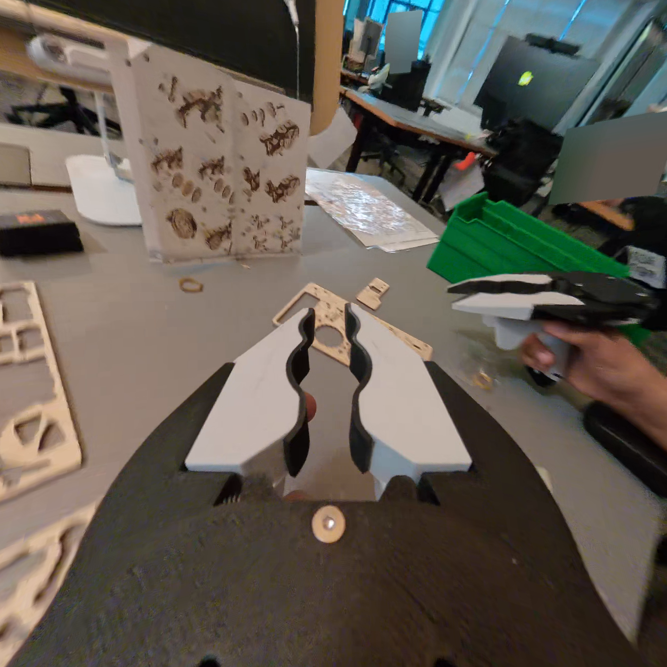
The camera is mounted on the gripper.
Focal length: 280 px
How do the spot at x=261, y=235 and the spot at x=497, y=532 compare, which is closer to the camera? The spot at x=497, y=532
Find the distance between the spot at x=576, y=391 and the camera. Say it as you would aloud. Three hundred sixty-seven millimetres
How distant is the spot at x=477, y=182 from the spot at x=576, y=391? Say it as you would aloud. Three thousand eighteen millimetres
